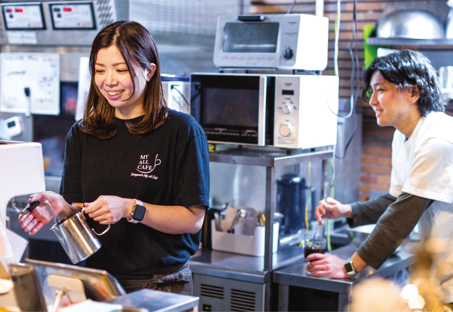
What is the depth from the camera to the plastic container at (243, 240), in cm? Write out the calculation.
Edges: (211, 236), (277, 239)
Physical size parallel to the image plane ≈ 34.4 cm
Apparent size = √((277 − 211)² + (239 − 236)²) = 66 px
Focal length ≈ 510 px
Distance = focal length × physical size / apparent size = 510 × 34.4 / 66 = 265.8 cm
